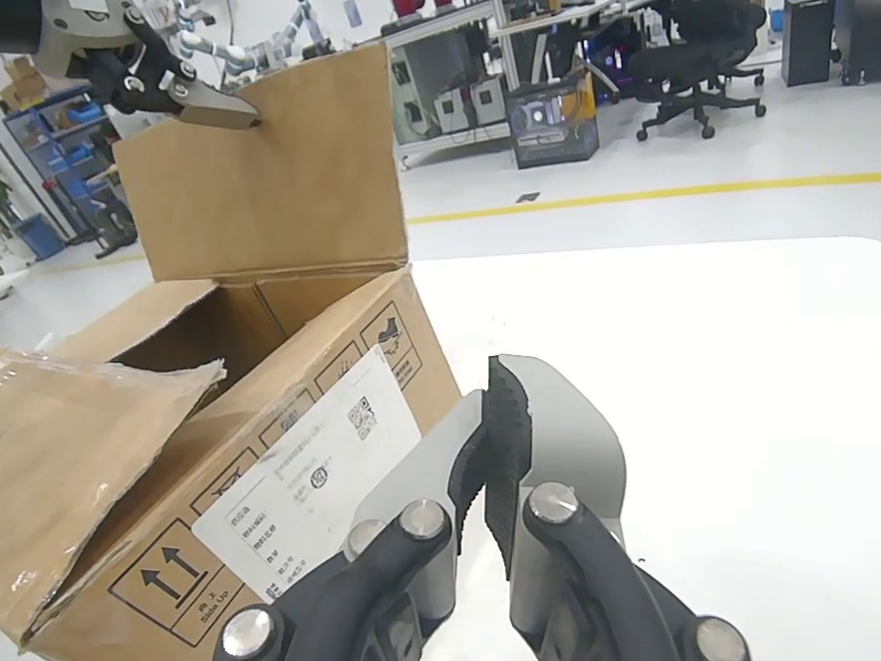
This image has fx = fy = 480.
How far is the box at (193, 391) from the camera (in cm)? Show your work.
True size ≈ 27.3 cm
Endpoints: (4, 632), (391, 140)
Size in the image = √((391 - 4)² + (632 - 140)²) = 626 px
Distance from the camera = focal length × true size / size in the image = 480 × 27.3 / 626 = 20.9 cm
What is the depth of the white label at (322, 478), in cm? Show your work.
True size ≈ 12.3 cm
Endpoints: (232, 569), (404, 397)
Size in the image = √((404 - 232)² + (569 - 397)²) = 243 px
Distance from the camera = focal length × true size / size in the image = 480 × 12.3 / 243 = 24.3 cm
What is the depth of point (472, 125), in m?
3.206
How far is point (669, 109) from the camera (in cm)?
266.8
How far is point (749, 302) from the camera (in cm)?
43.1
